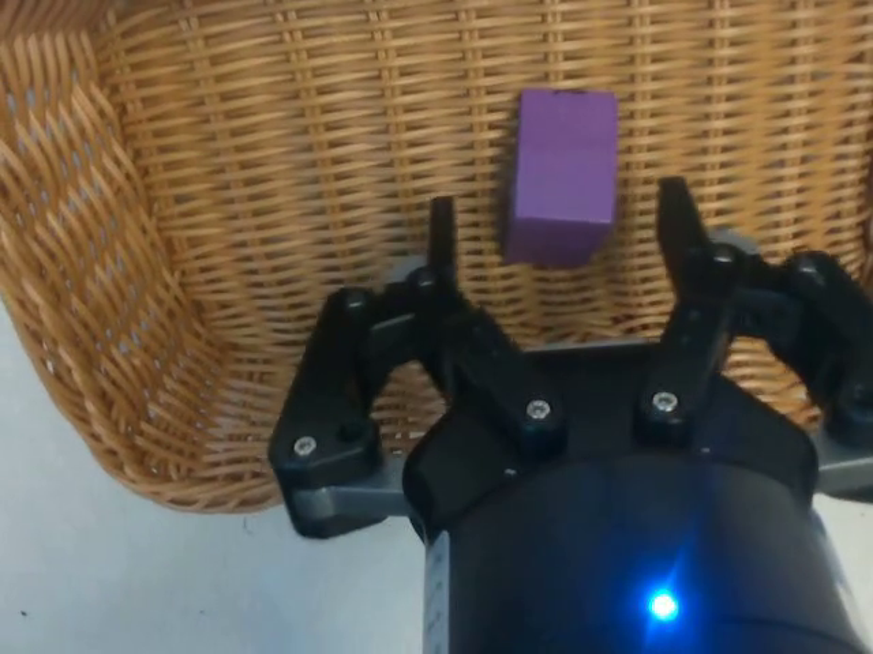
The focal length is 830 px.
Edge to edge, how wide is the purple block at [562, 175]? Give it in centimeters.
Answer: 3.2 cm
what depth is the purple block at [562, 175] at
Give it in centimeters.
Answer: 25.4 cm
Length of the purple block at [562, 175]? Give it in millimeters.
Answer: 61 mm
